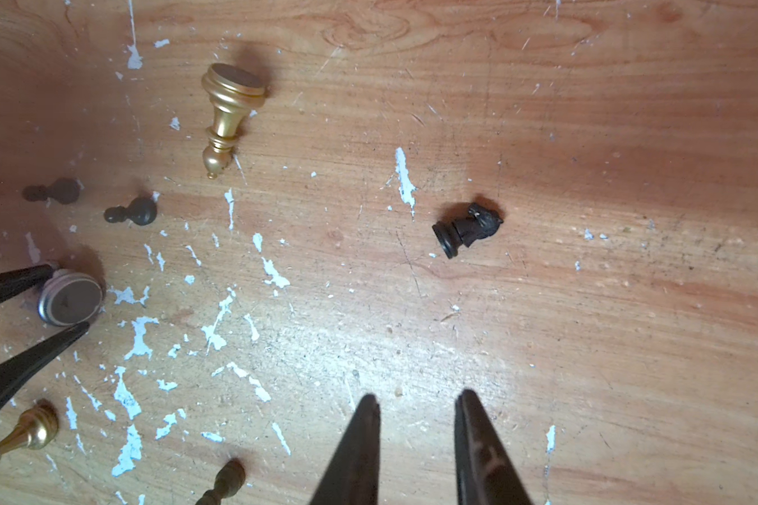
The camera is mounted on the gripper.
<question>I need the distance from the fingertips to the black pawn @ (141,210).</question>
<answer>The black pawn @ (141,210) is 8.3 inches away.</answer>
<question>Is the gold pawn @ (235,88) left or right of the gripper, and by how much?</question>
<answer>Roughly 3.6 inches left.</answer>
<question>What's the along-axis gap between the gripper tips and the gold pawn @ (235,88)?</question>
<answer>I'd say 4.8 inches.</answer>
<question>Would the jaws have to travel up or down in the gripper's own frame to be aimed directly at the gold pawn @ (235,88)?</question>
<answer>Shift up.</answer>
